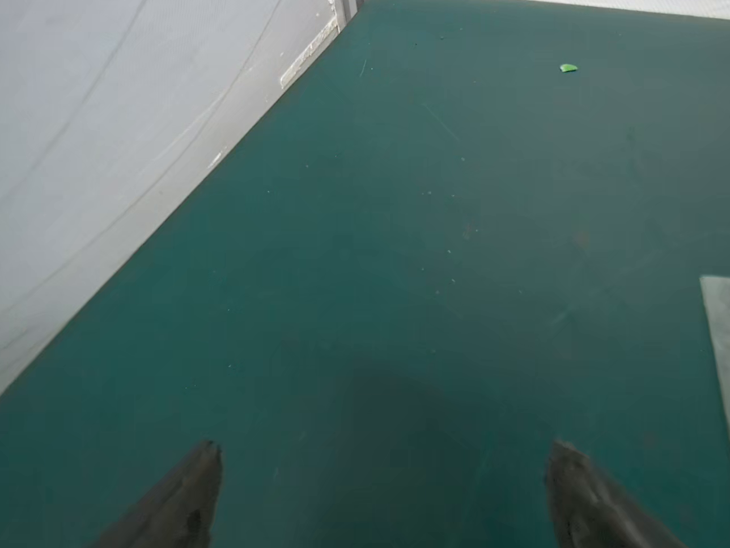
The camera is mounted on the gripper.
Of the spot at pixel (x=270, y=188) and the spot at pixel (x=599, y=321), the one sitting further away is the spot at pixel (x=270, y=188).
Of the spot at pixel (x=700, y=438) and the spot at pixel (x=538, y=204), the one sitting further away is the spot at pixel (x=538, y=204).
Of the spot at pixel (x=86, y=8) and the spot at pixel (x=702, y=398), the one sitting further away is the spot at pixel (x=86, y=8).
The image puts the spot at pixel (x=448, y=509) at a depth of 14.9 cm.
